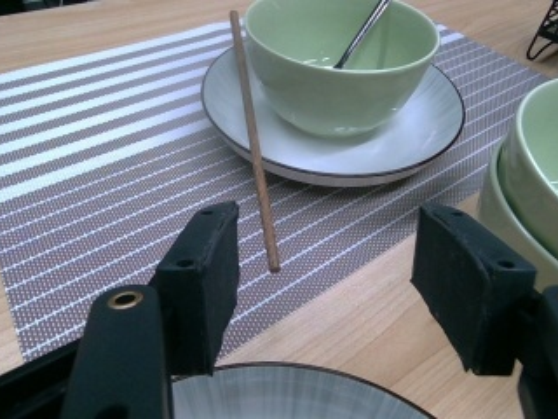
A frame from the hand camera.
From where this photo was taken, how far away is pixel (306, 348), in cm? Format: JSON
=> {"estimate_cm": 17.4}
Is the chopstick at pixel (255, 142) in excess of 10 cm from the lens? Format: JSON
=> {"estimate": true}
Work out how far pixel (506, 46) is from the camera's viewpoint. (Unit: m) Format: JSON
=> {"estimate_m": 0.388}
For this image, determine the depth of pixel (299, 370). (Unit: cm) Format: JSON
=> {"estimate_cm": 13.0}
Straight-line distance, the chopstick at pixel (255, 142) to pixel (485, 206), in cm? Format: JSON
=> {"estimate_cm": 12.1}
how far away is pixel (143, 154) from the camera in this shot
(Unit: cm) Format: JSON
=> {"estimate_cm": 25.7}
